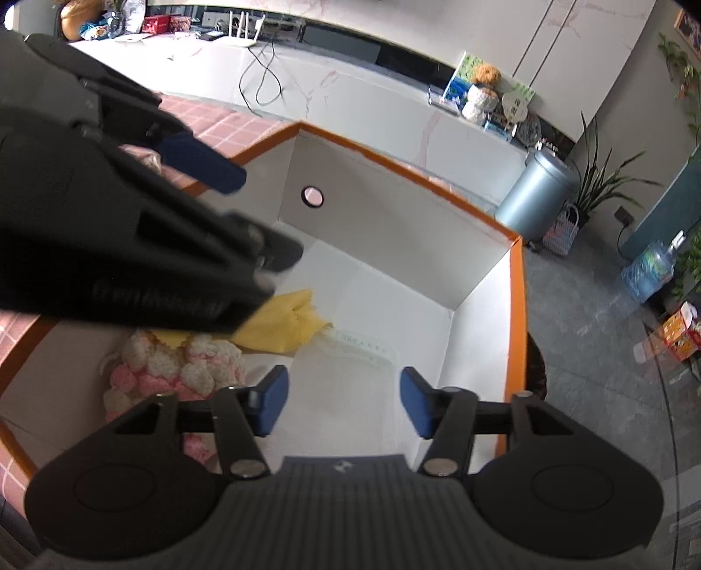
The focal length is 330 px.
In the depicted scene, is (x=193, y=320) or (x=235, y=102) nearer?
(x=193, y=320)

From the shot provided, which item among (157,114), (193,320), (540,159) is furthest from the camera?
(540,159)

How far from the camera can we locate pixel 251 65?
1184 mm

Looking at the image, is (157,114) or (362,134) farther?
(362,134)

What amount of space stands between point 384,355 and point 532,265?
49.18 inches

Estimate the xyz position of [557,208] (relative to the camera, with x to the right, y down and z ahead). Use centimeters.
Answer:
(89.5, -37.4, 114.9)

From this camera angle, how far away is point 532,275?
120.4cm

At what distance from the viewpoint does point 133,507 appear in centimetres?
3.9

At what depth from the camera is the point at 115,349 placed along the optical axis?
0.525 feet

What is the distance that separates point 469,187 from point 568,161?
0.645m

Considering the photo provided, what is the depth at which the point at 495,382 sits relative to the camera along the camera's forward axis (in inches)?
7.00

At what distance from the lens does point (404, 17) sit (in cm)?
109.1

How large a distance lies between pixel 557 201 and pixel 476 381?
4.234 feet

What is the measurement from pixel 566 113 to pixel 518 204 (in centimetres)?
64.9

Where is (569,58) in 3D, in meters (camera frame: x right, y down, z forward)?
(1.072, -1.143, 0.974)

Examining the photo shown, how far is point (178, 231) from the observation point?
0.238ft

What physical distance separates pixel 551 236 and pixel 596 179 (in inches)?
17.25

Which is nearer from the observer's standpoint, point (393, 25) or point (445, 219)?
point (445, 219)

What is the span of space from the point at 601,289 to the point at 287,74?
6.264 ft

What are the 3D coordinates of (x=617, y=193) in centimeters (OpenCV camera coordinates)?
(140.9, -53.5, 120.3)

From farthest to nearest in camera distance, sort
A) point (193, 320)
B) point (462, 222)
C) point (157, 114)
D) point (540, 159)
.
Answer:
1. point (540, 159)
2. point (462, 222)
3. point (157, 114)
4. point (193, 320)

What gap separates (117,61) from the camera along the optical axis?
45.22 inches

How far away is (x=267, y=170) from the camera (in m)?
0.248
